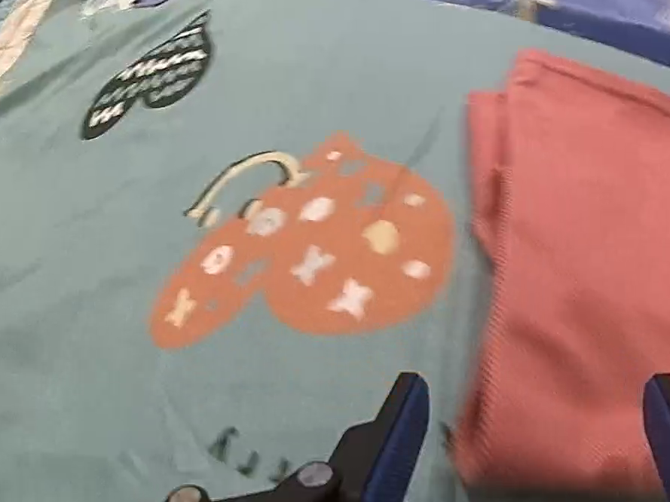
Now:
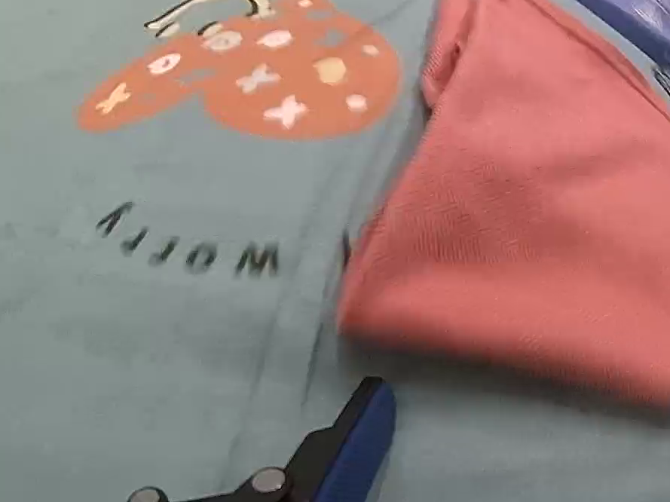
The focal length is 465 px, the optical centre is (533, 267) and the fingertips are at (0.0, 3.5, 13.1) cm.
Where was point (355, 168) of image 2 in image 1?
[434, 352]
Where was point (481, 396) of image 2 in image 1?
out of view
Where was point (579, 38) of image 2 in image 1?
[620, 95]
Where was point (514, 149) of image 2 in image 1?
[586, 263]
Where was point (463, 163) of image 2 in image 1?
[540, 305]
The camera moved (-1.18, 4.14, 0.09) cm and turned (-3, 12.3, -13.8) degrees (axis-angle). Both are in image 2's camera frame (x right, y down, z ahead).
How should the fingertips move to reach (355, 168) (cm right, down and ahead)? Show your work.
Same point in image 1: (434, 352)
Lens distortion: large, but it mostly cancels out here
Corrected for the turn = (434, 352) rotated by (3, -12.3, 13.8) degrees = (309, 292)
Shift in y = 292 - 168 = 124 px
Pixels from centre = 292 - 267 = 25 px
Depth = (focal length × move down - pixels from centre × move ahead) / shift = (465 × 4.14 - 25 × 0.09) / 124 = (1925.1 - 2.25) / 124 = 1922.85 / 124 = 15.5 cm
Right of the camera ≈ -6.4 cm
Down from the camera ≈ -3.6 cm
Offset = (right, down, depth) - fingertips = (-6.4, -3.6, 15.5) - (0.0, 3.5, 13.1) = (-6.4, -7.1, 2.4) cm
Is that point where the fingertips would close? no
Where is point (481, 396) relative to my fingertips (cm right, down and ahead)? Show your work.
Same point in image 1: out of view, so can't triangulate
Estimated depth ≈ 12.9 cm
Right of the camera = (x - centre x) × depth / focal length = (481 - 533) × 12.9 / 465 = -1.4 cm
Down from the camera = (y - centre y) × depth / focal length = (396 - 267) × 12.9 / 465 = 3.6 cm
Offset = (right, down, depth) - fingertips = (-1.4, 3.6, 12.9) - (0.0, 3.5, 13.1) = (-1.4, 0.1, -0.2) cm
Is that point where the fingertips would close? yes
